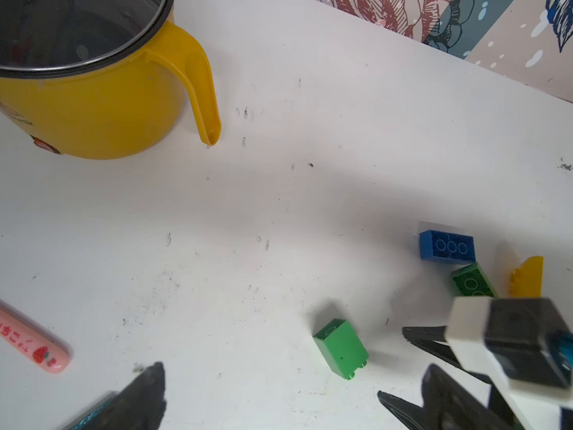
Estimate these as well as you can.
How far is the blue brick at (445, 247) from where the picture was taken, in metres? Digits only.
0.316
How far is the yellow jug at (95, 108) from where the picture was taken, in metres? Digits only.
0.189
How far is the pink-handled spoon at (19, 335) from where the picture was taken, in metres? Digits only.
0.205
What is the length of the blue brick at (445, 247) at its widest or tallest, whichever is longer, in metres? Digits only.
0.070
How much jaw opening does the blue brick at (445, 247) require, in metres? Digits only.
0.035
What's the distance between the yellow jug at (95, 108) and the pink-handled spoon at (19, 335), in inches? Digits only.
6.9
